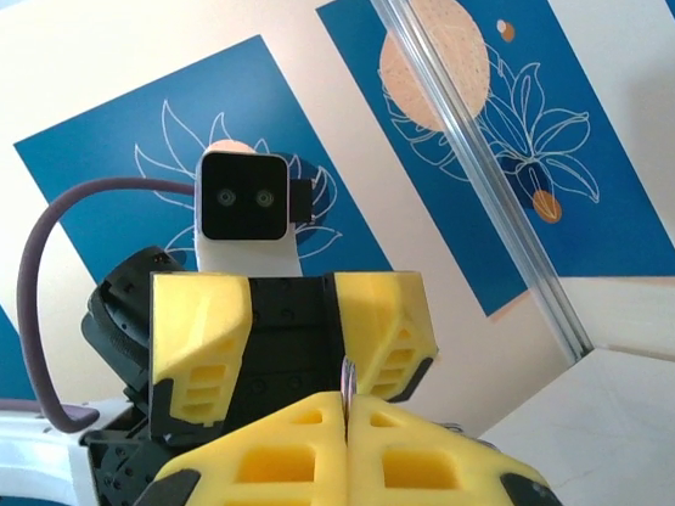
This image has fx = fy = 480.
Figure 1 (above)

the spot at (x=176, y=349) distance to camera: 14 centimetres
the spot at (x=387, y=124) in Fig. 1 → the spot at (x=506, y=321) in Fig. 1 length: 41 centimetres
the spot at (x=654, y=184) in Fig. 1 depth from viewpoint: 57 centimetres
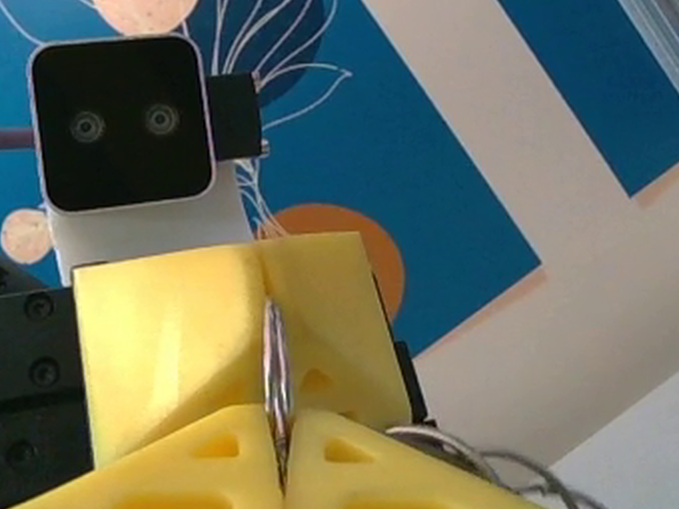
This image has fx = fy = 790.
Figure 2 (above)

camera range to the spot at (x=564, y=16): 75 centimetres
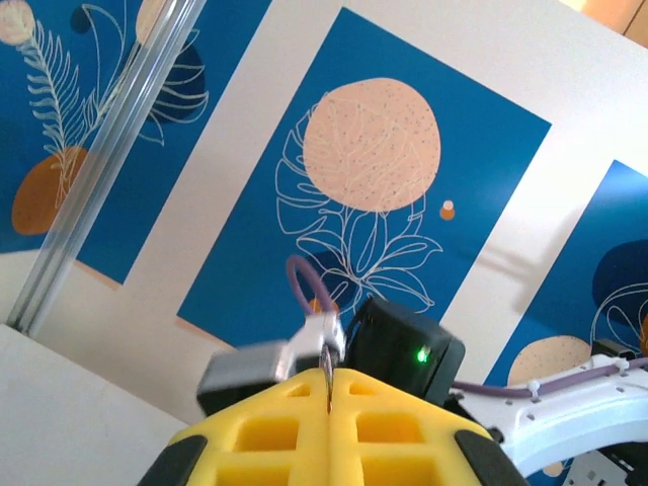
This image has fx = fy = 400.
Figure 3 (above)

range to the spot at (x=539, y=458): 30 centimetres
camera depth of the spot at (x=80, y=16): 51 centimetres
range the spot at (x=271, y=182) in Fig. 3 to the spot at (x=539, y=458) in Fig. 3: 55 centimetres
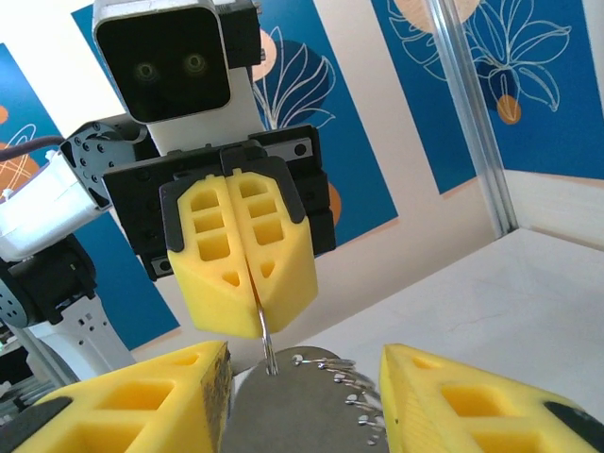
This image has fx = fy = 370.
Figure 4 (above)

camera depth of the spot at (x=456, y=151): 82 centimetres
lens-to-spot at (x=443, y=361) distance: 8 centimetres
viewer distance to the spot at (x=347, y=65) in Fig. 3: 69 centimetres
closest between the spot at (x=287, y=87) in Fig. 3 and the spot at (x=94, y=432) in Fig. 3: The spot at (x=94, y=432) in Fig. 3
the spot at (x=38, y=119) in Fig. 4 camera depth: 67 centimetres
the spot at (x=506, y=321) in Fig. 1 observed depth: 85 centimetres
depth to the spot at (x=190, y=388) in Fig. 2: 11 centimetres
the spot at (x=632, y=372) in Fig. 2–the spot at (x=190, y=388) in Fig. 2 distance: 77 centimetres
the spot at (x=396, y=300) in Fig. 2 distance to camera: 76 centimetres
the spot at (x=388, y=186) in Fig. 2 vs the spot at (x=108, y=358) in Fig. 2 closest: The spot at (x=108, y=358) in Fig. 2
